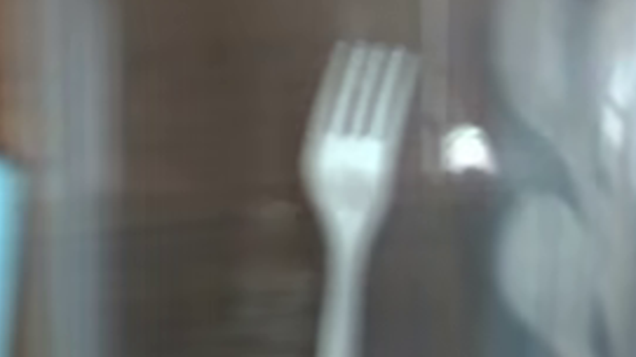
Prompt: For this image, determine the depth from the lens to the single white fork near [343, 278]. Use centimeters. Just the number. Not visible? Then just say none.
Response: 26.4

